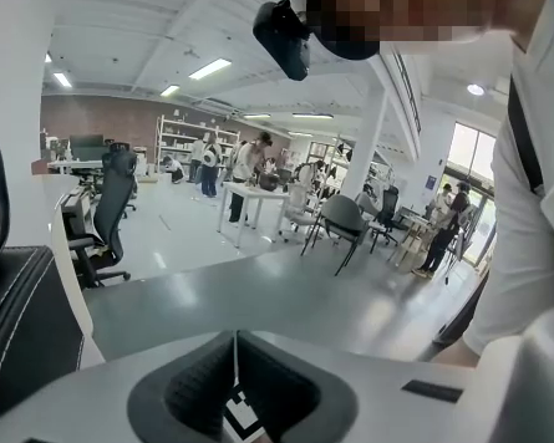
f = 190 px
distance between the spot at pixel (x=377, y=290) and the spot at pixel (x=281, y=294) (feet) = 3.8
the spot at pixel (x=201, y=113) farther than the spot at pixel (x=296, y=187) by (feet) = 5.7
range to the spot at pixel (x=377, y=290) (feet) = 6.2
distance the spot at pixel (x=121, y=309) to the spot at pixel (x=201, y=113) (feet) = 18.4
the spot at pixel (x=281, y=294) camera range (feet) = 4.5
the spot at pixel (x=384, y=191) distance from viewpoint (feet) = 13.0
